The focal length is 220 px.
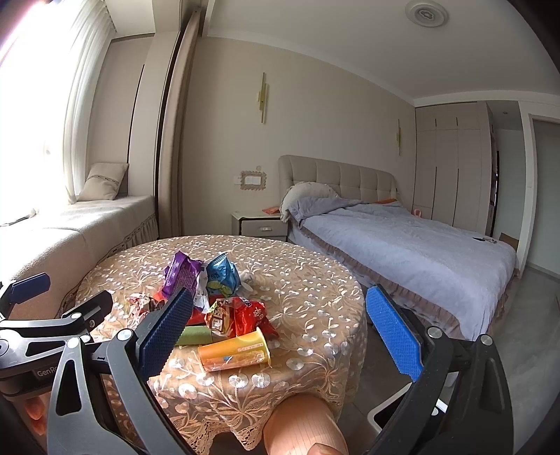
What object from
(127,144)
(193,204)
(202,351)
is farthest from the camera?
(193,204)

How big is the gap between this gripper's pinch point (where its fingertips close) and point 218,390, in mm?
188

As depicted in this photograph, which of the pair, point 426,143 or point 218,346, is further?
point 426,143

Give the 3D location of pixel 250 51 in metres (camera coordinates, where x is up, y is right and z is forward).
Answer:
(1.998, -0.329, 1.787)

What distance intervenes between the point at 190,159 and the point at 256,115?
2.671 feet

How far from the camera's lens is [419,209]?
313.7cm

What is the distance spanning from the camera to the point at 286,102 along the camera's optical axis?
2.102 metres

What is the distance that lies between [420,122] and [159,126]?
3.893 meters

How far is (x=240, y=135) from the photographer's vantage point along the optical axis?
2.018m

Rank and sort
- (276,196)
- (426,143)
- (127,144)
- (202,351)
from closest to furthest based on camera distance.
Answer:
(202,351) → (127,144) → (276,196) → (426,143)

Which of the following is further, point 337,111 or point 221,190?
point 337,111

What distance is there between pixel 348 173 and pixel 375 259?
1.707 metres

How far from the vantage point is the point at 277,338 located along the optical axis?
31.2 centimetres

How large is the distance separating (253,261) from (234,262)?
0.056 metres

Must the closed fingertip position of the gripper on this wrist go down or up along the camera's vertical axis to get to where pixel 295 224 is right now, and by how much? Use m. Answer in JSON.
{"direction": "up", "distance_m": 0.089}

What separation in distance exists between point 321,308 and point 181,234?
186.7 cm

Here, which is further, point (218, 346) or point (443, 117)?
point (443, 117)

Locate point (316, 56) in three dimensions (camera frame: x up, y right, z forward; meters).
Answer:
(2.217, 0.478, 2.054)

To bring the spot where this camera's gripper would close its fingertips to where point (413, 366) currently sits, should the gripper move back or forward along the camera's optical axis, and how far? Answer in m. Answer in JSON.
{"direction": "back", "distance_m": 0.070}

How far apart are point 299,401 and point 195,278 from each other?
10.63 inches

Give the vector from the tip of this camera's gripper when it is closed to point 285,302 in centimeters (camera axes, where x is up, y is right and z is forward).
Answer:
(-11.3, 1.2, 29.7)

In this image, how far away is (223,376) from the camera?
0.222 m

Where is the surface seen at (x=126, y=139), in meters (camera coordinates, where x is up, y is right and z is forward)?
(0.743, -1.246, 1.317)

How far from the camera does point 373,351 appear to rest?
2.907 ft

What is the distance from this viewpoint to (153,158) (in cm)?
141.5

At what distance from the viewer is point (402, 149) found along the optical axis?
289.0 centimetres

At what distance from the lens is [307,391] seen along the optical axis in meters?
0.253
